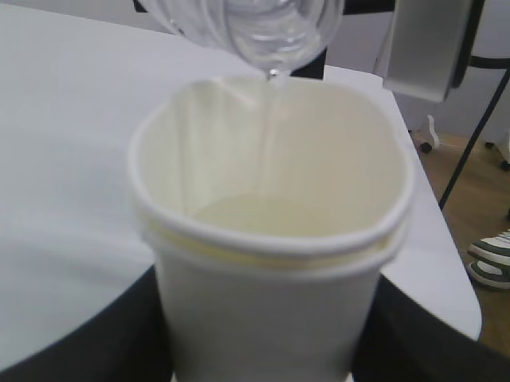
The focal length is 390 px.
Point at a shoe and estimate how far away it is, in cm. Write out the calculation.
Location: (492, 278)
Edge pixels: (485, 286), (492, 266)
Size in pixels = √((492 − 485)² + (286 − 266)²) = 21 px
Real size ≈ 6.0 cm
Distance from the camera = focal length × real size ÷ size in pixels = 390 × 6.0 ÷ 21 = 111.4 cm
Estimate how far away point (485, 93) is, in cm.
173.4
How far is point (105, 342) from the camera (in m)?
0.069
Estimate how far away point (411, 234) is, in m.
0.258
